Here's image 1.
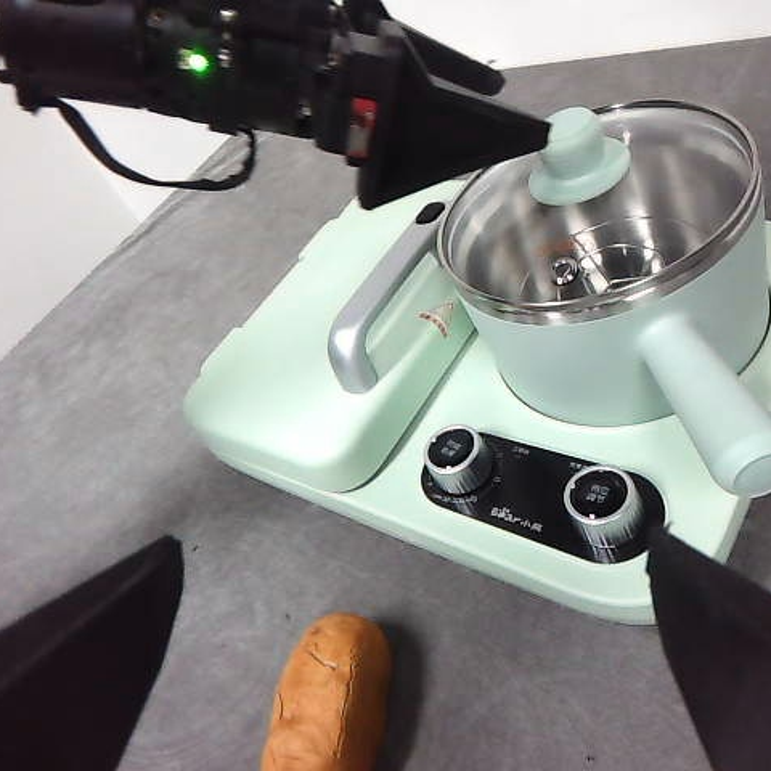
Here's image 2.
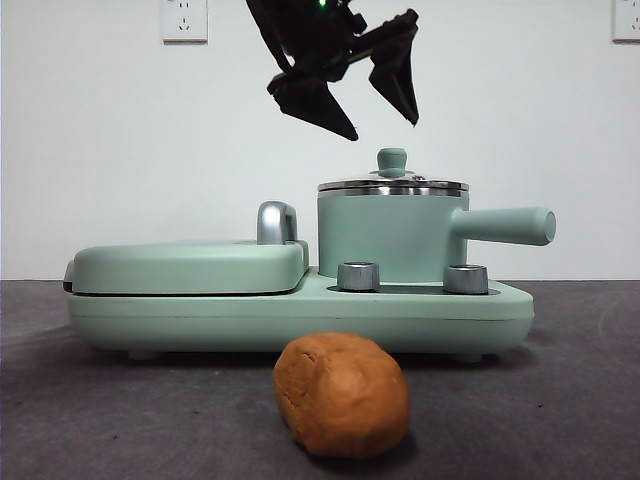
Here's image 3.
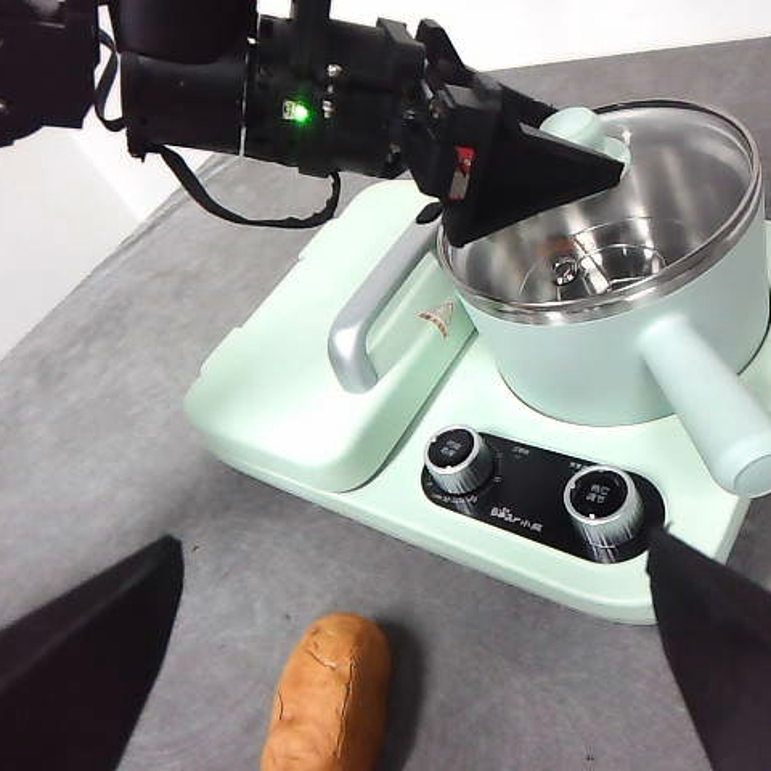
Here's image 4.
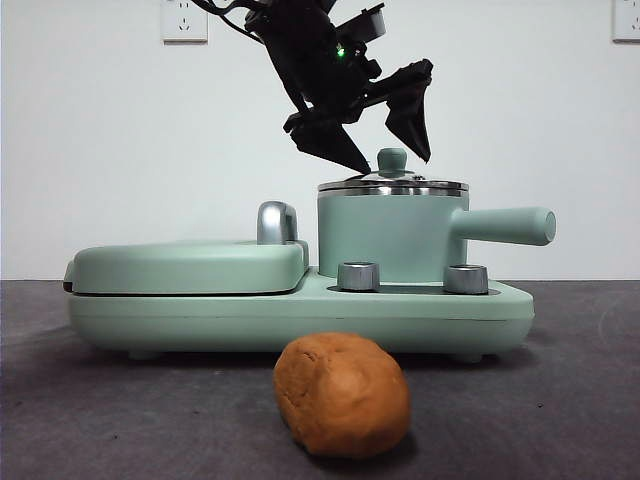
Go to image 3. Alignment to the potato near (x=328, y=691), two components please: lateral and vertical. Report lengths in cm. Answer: left by 4.2 centimetres, then down by 19.5 centimetres
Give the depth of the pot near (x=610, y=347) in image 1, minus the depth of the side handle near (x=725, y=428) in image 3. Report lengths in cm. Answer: 5.6 centimetres
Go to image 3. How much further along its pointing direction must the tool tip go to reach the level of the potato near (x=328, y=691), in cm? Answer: 17.1 centimetres
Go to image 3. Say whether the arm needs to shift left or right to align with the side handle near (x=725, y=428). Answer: right
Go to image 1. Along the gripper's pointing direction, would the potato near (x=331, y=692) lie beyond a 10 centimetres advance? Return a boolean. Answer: true
